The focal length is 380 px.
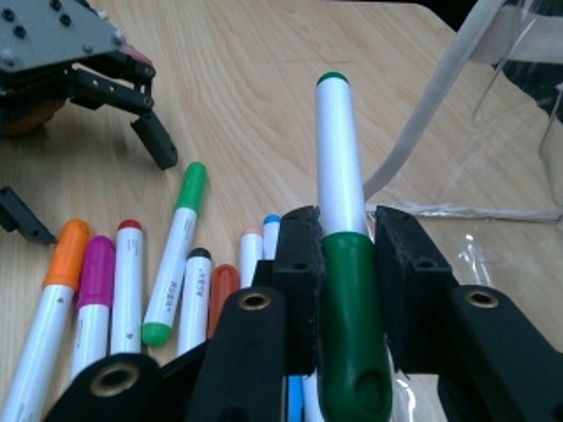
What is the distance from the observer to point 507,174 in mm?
358

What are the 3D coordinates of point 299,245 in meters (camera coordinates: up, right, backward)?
(-0.008, 0.004, -0.086)

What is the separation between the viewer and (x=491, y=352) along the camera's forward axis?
0.053 m

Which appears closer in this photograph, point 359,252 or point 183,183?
point 359,252

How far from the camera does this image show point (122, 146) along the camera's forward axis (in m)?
0.309

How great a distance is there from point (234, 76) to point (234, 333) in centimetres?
36.6

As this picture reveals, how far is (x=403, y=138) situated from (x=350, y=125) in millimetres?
45

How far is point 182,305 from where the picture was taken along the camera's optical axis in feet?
0.731

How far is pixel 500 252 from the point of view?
29.4 centimetres

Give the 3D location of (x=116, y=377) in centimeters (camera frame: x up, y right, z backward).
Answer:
(-2.5, -2.4, -5.9)

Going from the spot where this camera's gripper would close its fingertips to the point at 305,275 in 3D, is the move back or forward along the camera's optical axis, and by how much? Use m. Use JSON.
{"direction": "back", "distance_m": 0.037}

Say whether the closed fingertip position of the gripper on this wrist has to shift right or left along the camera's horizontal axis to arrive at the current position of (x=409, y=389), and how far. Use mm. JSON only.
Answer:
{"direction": "right", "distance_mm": 57}

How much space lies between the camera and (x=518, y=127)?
414mm

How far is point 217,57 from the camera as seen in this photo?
0.409 meters

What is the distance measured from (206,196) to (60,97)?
0.109m

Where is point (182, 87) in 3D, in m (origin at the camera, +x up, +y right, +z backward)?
(0.117, -0.092, -0.369)

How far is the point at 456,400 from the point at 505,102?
1.573 feet

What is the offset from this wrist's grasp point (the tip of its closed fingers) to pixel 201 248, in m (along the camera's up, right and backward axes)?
(-0.017, -0.068, -0.134)

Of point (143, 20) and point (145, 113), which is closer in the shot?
point (145, 113)

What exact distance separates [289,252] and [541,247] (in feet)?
1.022

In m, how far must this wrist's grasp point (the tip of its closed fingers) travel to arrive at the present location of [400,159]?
0.116

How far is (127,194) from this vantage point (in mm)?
281

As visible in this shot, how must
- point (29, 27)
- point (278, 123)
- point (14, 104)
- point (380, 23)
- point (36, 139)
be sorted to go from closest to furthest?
1. point (29, 27)
2. point (14, 104)
3. point (36, 139)
4. point (278, 123)
5. point (380, 23)

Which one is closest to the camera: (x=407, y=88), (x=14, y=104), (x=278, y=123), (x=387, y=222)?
(x=387, y=222)

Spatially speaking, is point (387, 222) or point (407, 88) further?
point (407, 88)

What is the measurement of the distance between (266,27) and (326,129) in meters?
0.355

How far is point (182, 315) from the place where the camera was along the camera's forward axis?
0.715ft
